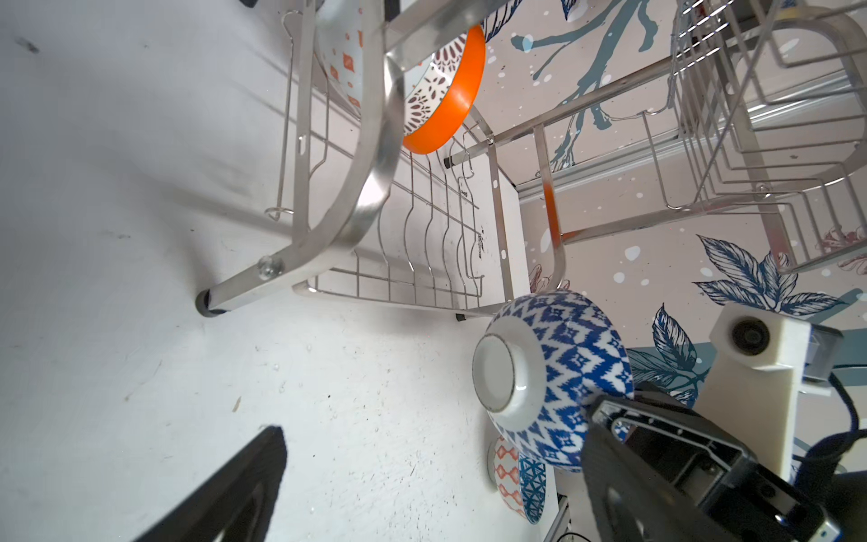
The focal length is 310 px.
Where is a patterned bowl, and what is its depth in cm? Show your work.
Pixel: (549, 358)
Edges: (506, 438), (597, 307)
Apparent size = √((597 − 506)² + (438 − 307)²) = 160 px
True size ≈ 9.9 cm
Distance from the camera = focal length × true size / apparent size = 310 × 9.9 / 160 = 19.2 cm
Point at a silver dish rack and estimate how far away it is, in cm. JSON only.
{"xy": [323, 268], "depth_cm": 12.6}
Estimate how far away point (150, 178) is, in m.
0.169
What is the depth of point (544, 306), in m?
0.204
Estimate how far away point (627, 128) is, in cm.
69.0
